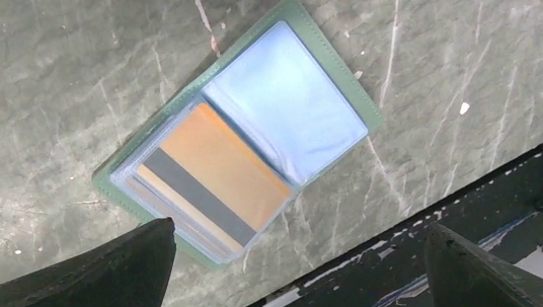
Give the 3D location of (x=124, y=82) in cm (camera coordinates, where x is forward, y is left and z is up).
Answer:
(25.2, 8.0, 3.9)

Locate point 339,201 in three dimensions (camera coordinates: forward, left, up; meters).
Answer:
(0.329, -0.053, -0.036)

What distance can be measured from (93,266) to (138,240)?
2.2 centimetres

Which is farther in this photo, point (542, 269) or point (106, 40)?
point (542, 269)

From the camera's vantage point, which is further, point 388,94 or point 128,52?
point 388,94

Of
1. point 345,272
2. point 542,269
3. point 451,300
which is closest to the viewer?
point 451,300

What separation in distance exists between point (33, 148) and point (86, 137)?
0.087 feet

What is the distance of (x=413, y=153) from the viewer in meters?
0.338

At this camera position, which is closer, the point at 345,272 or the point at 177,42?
the point at 177,42

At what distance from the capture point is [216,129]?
26.0 centimetres

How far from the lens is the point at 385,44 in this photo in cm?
30.0

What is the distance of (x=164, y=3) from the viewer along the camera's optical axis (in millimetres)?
247

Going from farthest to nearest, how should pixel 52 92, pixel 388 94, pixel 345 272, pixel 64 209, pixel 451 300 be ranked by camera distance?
pixel 345 272
pixel 388 94
pixel 64 209
pixel 52 92
pixel 451 300

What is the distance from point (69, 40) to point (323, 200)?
19.0 cm

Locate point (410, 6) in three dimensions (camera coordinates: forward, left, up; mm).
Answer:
(297, -96, 101)

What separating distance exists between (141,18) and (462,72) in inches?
9.19

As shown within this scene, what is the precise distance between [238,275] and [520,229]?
0.288m

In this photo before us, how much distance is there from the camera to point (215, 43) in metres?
0.262

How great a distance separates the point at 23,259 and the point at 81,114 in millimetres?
93

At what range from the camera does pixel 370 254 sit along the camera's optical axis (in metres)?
0.355

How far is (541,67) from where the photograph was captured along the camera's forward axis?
35.8 centimetres

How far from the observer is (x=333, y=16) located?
0.281 meters

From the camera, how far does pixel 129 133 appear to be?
0.262 metres
